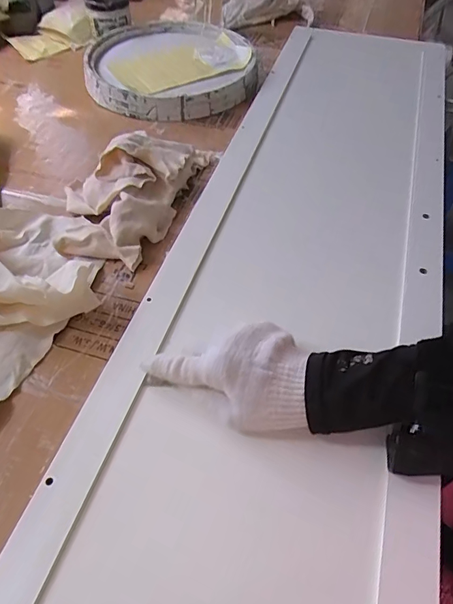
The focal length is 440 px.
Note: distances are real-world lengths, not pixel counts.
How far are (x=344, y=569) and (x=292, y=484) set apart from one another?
0.068m

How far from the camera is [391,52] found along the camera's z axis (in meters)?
0.775

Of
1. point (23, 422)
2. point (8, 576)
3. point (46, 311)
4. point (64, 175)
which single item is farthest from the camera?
point (64, 175)

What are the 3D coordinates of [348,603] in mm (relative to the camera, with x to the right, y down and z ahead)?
(86, 213, 308)

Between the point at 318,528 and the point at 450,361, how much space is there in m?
0.162

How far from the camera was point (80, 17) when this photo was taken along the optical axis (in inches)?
31.62

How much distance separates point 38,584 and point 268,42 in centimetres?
91.3

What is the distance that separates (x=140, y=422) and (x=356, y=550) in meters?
0.197

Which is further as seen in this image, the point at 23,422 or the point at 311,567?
the point at 23,422

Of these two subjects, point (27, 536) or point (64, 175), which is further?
point (64, 175)

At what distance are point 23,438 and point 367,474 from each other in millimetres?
286

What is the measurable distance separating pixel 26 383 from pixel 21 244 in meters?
0.183

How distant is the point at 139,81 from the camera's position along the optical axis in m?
0.695

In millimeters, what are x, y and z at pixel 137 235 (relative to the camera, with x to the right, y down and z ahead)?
(-102, -76, 500)

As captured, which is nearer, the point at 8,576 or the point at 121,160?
the point at 8,576

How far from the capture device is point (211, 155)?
2.020ft

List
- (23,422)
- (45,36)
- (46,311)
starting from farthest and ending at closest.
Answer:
(45,36)
(46,311)
(23,422)

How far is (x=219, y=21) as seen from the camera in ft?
2.755

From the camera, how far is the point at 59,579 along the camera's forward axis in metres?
0.313

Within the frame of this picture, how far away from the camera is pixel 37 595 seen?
0.305m

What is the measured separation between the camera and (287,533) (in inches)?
13.27

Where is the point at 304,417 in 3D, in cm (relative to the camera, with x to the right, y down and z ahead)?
(6.1, 9.0, 33.9)

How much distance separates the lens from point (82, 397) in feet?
1.288
